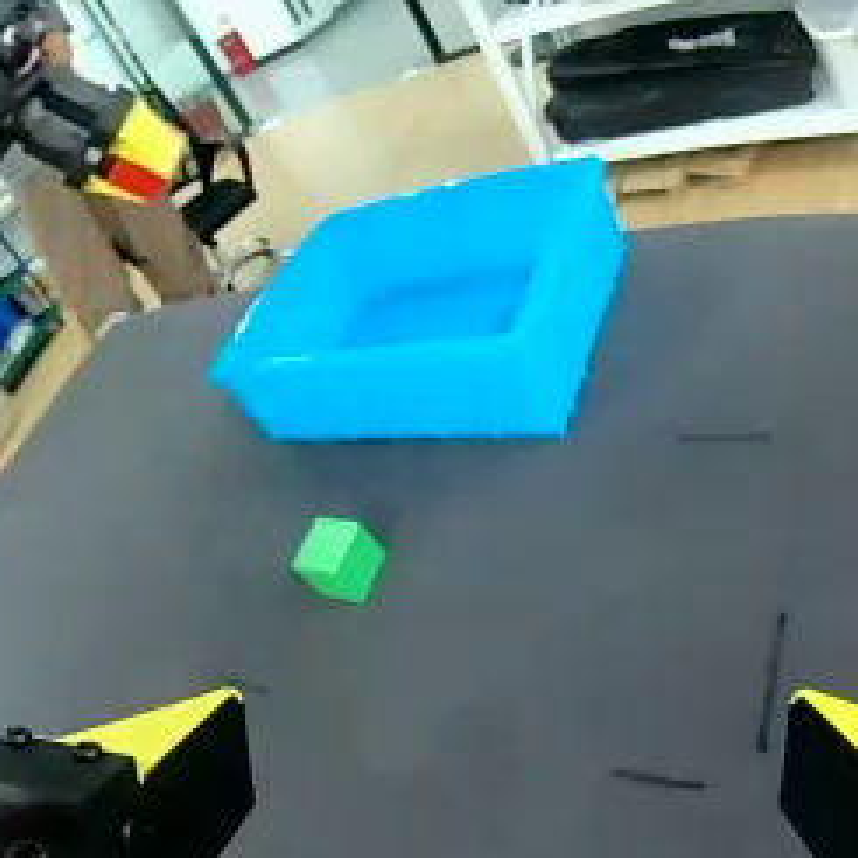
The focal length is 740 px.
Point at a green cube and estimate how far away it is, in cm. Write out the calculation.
Location: (337, 558)
Endpoints: (301, 539), (380, 578)
Size in pixels = √((380 − 301)² + (578 − 539)²) = 88 px
Actual size ≈ 4.5 cm
Depth = focal length × actual size ÷ size in pixels = 740 × 4.5 ÷ 88 = 37.8 cm
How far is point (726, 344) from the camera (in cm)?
38.5
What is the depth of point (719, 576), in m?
0.299
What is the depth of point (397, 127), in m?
2.988
